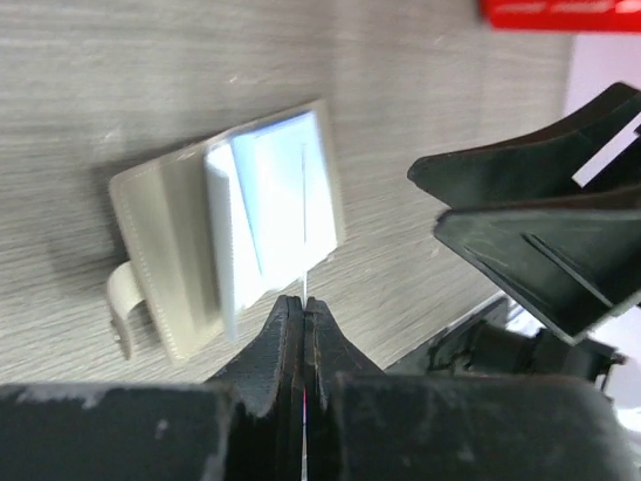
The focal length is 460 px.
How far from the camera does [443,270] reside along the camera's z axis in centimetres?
48.3

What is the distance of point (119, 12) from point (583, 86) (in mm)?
682

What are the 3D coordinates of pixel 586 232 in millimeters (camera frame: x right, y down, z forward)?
(105, -3, 182)

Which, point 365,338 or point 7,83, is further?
point 365,338

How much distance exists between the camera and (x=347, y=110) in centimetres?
32.3

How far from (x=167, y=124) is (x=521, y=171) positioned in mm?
182

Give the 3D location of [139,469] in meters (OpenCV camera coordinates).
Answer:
(-0.012, 0.015, 0.030)

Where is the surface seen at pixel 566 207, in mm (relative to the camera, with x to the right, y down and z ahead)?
(95, -13, 179)

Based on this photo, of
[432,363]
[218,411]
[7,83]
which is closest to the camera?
[218,411]

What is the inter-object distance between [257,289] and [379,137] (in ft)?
0.514

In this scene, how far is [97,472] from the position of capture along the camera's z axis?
0.030 meters

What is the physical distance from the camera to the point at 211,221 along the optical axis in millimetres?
240

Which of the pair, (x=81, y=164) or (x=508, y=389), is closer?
(x=508, y=389)

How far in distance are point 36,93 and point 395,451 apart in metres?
0.207

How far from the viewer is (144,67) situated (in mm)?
213

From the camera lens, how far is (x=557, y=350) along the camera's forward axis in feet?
1.543

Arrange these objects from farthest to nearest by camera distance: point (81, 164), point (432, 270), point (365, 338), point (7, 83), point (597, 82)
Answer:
point (597, 82) > point (432, 270) > point (365, 338) > point (81, 164) > point (7, 83)

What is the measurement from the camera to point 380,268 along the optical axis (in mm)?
392

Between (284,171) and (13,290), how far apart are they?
0.150 meters

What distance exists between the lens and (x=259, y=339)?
0.105 meters

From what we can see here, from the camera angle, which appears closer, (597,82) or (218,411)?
(218,411)

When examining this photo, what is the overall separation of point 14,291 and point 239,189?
0.384 feet

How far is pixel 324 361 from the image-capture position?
0.091 metres
